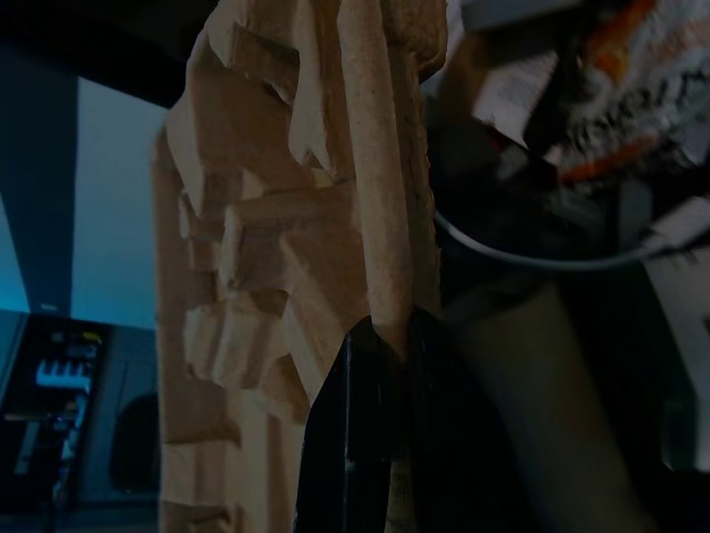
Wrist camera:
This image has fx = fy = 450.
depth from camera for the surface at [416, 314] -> Looks like 97 mm.
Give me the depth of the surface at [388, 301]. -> About 99 mm from the camera.
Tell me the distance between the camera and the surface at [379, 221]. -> It's about 99 mm away.
